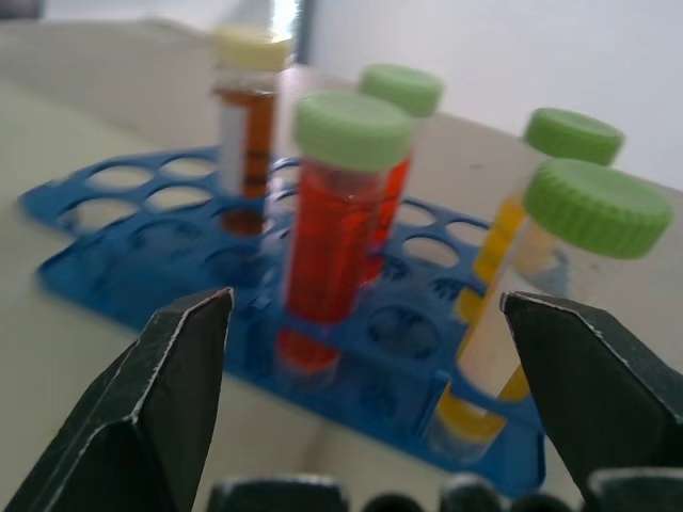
- the spot at pixel (404, 83) depth value: 16 centimeters.
- depth offset the spot at pixel (271, 307) relative to the spot at pixel (469, 350): 2 centimeters.
- camera range to the spot at pixel (183, 305): 8 centimeters.
- measured distance the spot at pixel (271, 307) to the spot at pixel (183, 305): 8 centimeters.
- the spot at pixel (312, 398) distance to camera: 18 centimeters.
- range the spot at pixel (404, 83) to the spot at pixel (312, 398): 13 centimeters.
- the spot at pixel (231, 126) distance to camera: 20 centimeters.
- the spot at pixel (411, 426) observed depth: 17 centimeters.
